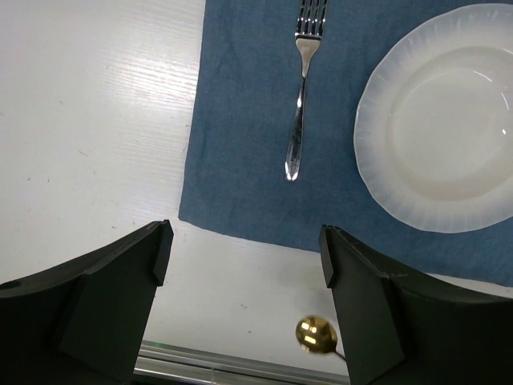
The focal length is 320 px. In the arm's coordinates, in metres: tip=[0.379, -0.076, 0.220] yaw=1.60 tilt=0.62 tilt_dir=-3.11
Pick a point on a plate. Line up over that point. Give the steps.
Plate: pixel (434, 126)
Going straight down, the gripper lands at: (253, 163)
Offset right in the picture: about 0.186 m
Offset up in the picture: about 0.041 m
Picture right, in the arm's axes = (cos(yaw), sin(yaw)) = (cos(1.60), sin(1.60)) = (-0.029, 1.000)
Picture up, in the arm's axes = (-sin(yaw), cos(yaw)) = (-1.000, -0.029)
Move = offset right * picture right + offset up * picture up = 0.186 * (-0.029, 1.000) + 0.041 * (-1.000, -0.029) = (-0.046, 0.185) m
New position = tip + move = (0.379, -0.076) + (-0.046, 0.185) = (0.333, 0.109) m
Length of the move = sqrt((-0.046)^2 + 0.185^2) = 0.191 m
Already lined up (within 0.02 m)? 0.191 >= 0.02, so no
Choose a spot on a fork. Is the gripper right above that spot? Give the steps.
Fork: pixel (313, 11)
Going straight down, the gripper lands at: (253, 163)
Offset right in the picture: about 0.057 m
Offset up in the picture: about 0.147 m
Picture right, in the arm's axes = (cos(yaw), sin(yaw)) = (cos(1.60), sin(1.60)) = (-0.029, 1.000)
Picture up, in the arm's axes = (-sin(yaw), cos(yaw)) = (-1.000, -0.029)
Move = offset right * picture right + offset up * picture up = 0.057 * (-0.029, 1.000) + 0.147 * (-1.000, -0.029) = (-0.149, 0.053) m
New position = tip + move = (0.379, -0.076) + (-0.149, 0.053) = (0.230, -0.023) m
Length of the move = sqrt((-0.149)^2 + 0.053^2) = 0.158 m
Lined up (within 0.02 m)? 0.158 >= 0.02, so no
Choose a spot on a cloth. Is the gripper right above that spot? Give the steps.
Cloth: pixel (237, 194)
Going straight down, the gripper lands at: (253, 163)
Offset right in the picture: about -0.018 m
Offset up in the picture: about -0.035 m
Picture right, in the arm's axes = (cos(yaw), sin(yaw)) = (cos(1.60), sin(1.60)) = (-0.029, 1.000)
Picture up, in the arm's axes = (-sin(yaw), cos(yaw)) = (-1.000, -0.029)
Move = offset right * picture right + offset up * picture up = -0.018 * (-0.029, 1.000) + (-0.035) * (-1.000, -0.029) = (0.036, -0.017) m
New position = tip + move = (0.379, -0.076) + (0.036, -0.017) = (0.415, -0.093) m
Length of the move = sqrt(0.036^2 + (-0.017)^2) = 0.040 m
Lined up (within 0.02 m)? 0.040 >= 0.02, so no
